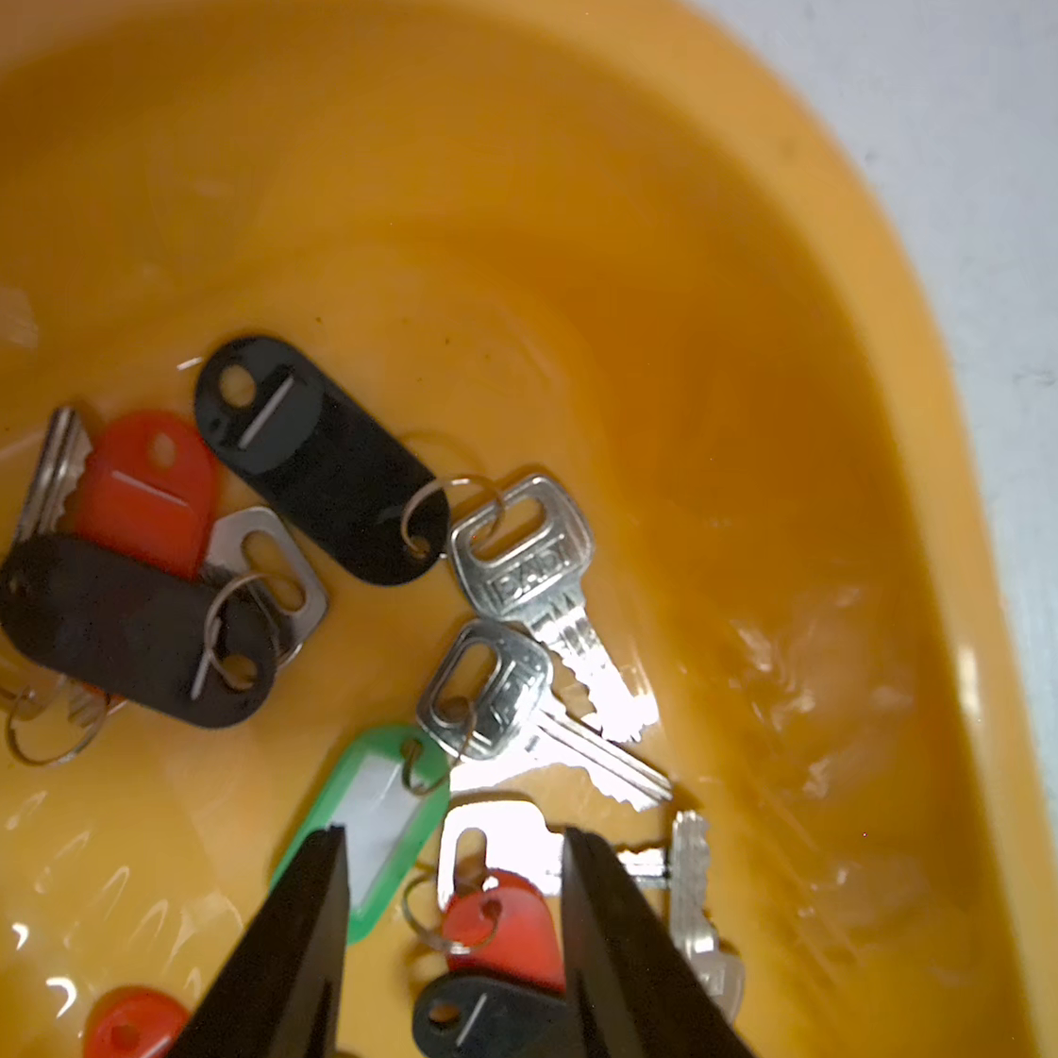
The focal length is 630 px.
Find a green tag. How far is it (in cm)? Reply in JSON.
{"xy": [381, 828], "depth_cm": 12.0}
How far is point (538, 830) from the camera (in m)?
0.124
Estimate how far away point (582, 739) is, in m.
0.120
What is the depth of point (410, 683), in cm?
11.8
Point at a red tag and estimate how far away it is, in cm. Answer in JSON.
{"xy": [507, 927], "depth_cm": 12.5}
